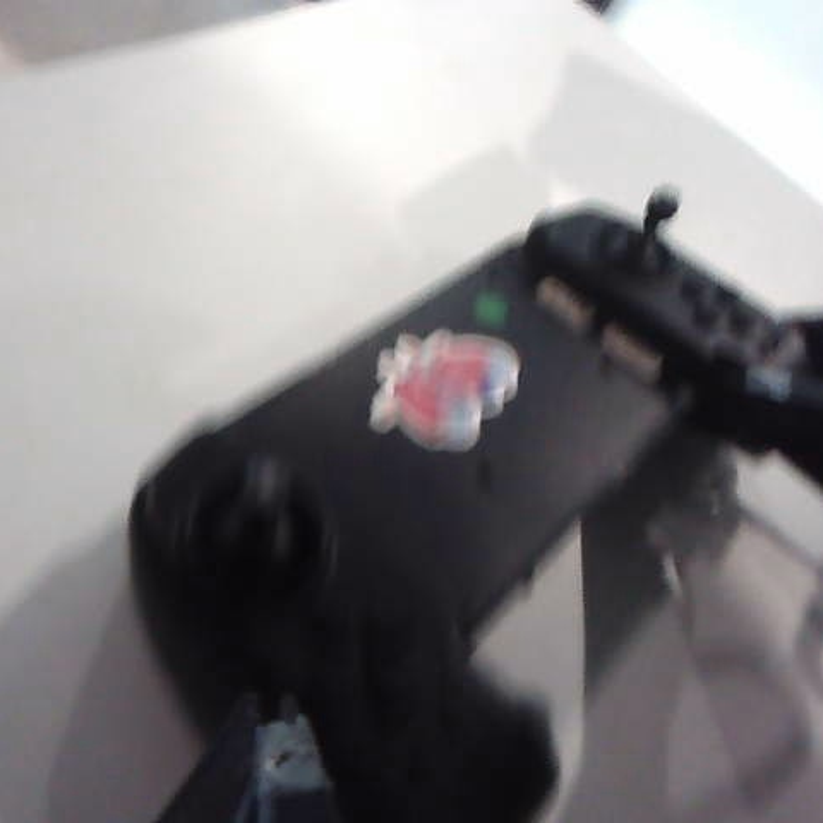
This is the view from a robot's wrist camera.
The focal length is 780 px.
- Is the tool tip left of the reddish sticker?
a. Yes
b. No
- a. Yes
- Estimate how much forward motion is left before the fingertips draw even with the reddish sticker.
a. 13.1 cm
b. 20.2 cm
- a. 13.1 cm
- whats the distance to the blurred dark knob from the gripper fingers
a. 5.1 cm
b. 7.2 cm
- b. 7.2 cm
